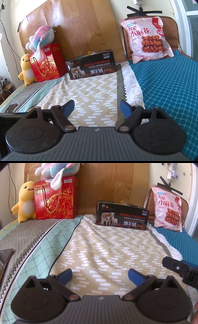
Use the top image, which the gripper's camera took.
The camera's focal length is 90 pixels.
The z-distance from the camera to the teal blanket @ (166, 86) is 17.2 centimetres.
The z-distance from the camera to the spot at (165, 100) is 14.0 centimetres.
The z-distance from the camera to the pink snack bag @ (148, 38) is 32.0 centimetres.
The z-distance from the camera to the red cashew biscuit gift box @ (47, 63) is 46.6 centimetres.
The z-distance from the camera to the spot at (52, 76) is 49.7 centimetres.
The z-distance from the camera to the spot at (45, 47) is 42.8 centimetres.
